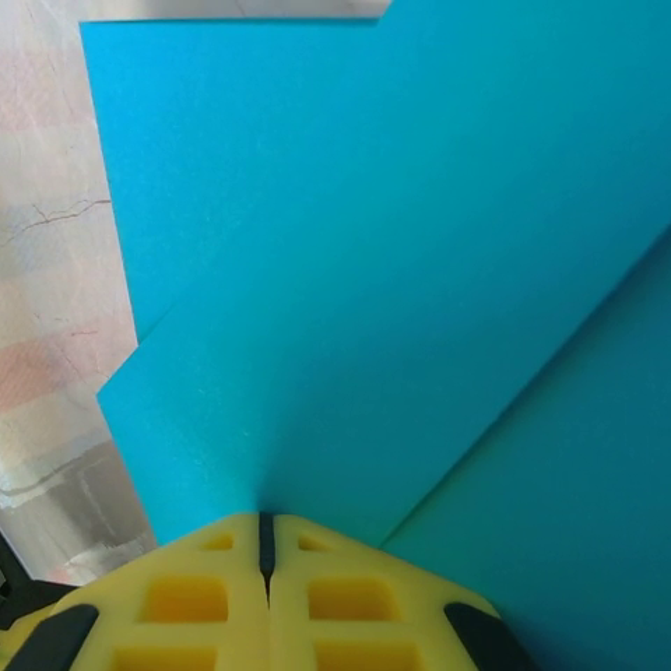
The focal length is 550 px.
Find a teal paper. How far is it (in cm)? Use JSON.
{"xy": [509, 147], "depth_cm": 4.4}
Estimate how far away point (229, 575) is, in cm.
7.0
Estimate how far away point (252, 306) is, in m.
0.073
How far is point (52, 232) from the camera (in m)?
0.129
